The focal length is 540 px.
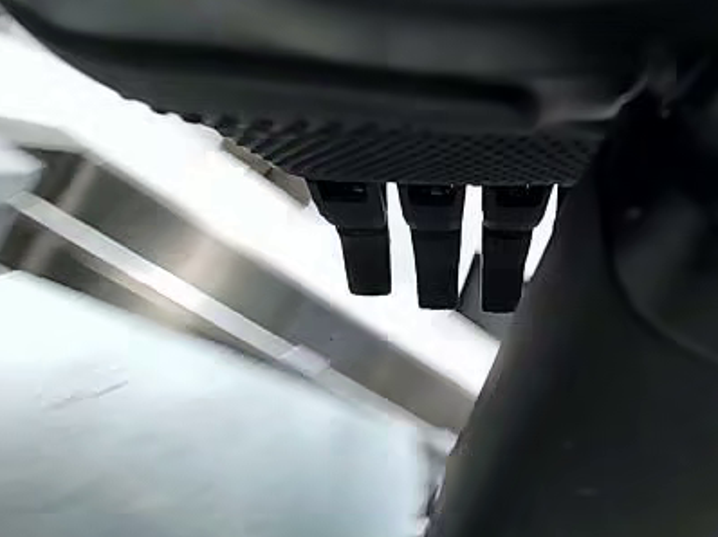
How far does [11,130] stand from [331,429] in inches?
9.00

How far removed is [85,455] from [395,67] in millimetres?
117

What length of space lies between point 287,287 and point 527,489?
32.0 cm

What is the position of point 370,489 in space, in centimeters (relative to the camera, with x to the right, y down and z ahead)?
(0.3, 6.2, 14.7)

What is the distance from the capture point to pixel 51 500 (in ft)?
0.40

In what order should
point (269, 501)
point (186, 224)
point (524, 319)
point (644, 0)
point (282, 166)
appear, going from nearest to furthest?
1. point (644, 0)
2. point (524, 319)
3. point (282, 166)
4. point (269, 501)
5. point (186, 224)

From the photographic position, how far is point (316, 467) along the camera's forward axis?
0.15 metres

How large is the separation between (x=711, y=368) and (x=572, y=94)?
1.13 inches

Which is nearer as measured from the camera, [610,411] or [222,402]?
[610,411]

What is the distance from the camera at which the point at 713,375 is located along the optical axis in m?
0.04

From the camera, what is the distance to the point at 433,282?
177 mm

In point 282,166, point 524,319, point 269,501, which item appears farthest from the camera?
point 269,501

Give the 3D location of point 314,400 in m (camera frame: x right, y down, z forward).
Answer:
(-0.013, 0.040, 0.165)

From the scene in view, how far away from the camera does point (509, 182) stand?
83 mm

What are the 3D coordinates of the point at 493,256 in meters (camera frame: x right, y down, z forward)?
(0.037, -0.004, 0.145)

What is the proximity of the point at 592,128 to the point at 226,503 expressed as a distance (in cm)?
12.0

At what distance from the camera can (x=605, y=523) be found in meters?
0.05

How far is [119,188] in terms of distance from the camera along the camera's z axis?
0.36 meters

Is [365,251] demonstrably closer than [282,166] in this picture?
No

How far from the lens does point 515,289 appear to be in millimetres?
154

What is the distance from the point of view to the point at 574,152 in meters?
0.07

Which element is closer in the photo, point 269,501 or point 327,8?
point 327,8

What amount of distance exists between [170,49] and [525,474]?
0.179 feet
